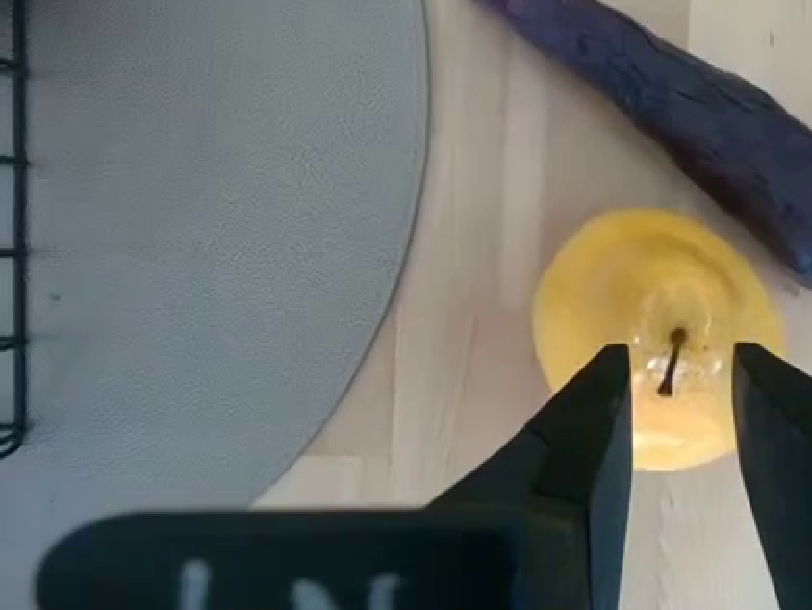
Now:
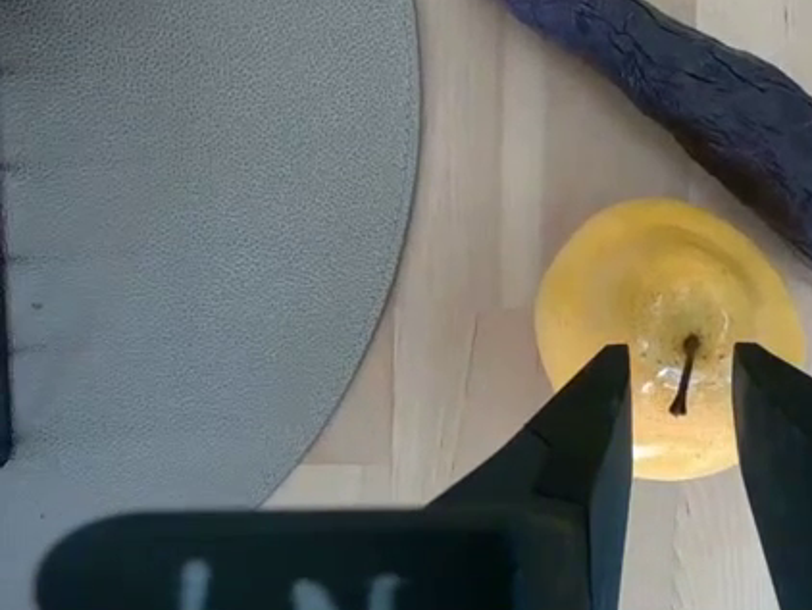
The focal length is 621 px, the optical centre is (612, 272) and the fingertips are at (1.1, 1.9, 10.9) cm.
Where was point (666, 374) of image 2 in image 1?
[654, 365]
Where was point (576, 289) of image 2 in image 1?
[573, 291]
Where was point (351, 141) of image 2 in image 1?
[361, 146]
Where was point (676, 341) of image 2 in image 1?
[664, 334]
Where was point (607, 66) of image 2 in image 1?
[605, 84]
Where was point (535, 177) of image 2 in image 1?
[535, 185]
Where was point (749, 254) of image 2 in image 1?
[734, 261]
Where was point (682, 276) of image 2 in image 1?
[670, 277]
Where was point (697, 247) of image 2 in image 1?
[686, 253]
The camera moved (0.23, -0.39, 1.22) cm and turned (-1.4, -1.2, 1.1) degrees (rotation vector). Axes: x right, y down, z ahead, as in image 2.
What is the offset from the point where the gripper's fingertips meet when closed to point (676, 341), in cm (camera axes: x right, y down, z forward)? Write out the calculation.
Same point in image 1: (664, 334)
Lens distortion: small
Without the rotation = (664, 334) rotated by (1.4, 1.2, -1.1) degrees = (678, 318)
Parallax in y = 318 - 341 = -23 px
Pixels from centre = 318 - 272 = 46 px
Depth = (focal length · move down - pixels from centre · move ahead) / parallax = (621 · (-0.39) - 46 · 1.22) / (-23) = (-242.19 - 56.12) / (-23) = -298.31 / (-23) = 13.0 cm
Right of the camera = (x - centre x) · depth / focal length = (676 - 612) · 13.0 / 621 = 1.3 cm
Down from the camera = (y - centre y) · depth / focal length = (341 - 272) · 13.0 / 621 = 1.4 cm
Offset = (right, down, depth) - fingertips = (1.3, 1.4, 13.0) - (1.1, 1.9, 10.9) = (0.2, -0.5, 2.1) cm
Between the fingers? no
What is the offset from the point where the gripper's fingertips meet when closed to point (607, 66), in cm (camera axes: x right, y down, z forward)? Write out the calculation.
Same point in image 1: (605, 84)
Lens distortion: small
Without the rotation = (605, 84) rotated by (1.4, 1.2, -1.1) degrees = (614, 67)
Parallax in x = 614 - 607 = 7 px, too small to triangulate
Estimated depth ≈ 18.1 cm
Right of the camera = (x - centre x) · depth / focal length = (607 - 612) · 18.1 / 621 = -0.1 cm
Down from the camera = (y - centre y) · depth / focal length = (66 - 272) · 18.1 / 621 = -6.0 cm
Offset = (right, down, depth) - fingertips = (-0.1, -6.0, 18.1) - (1.1, 1.9, 10.9) = (-1.2, -7.9, 7.2) cm
Between the fingers? no
